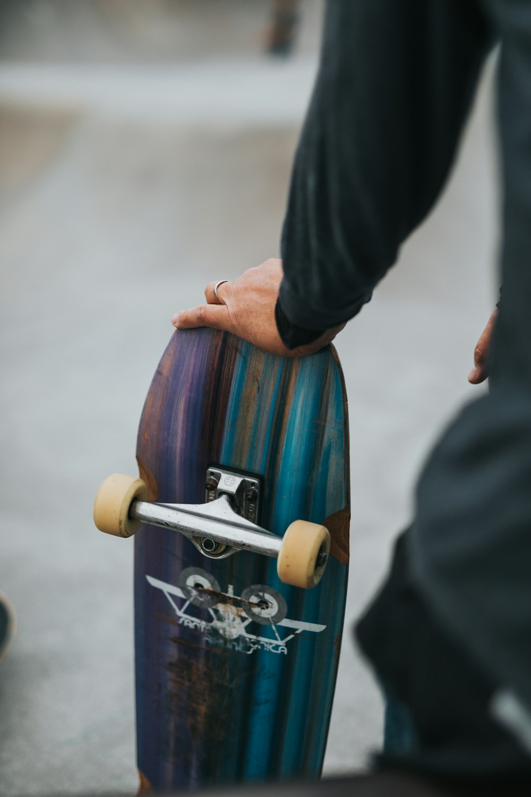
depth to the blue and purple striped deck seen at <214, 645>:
1023 millimeters
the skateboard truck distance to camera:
888 millimeters
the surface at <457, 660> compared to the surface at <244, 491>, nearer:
the surface at <457, 660>
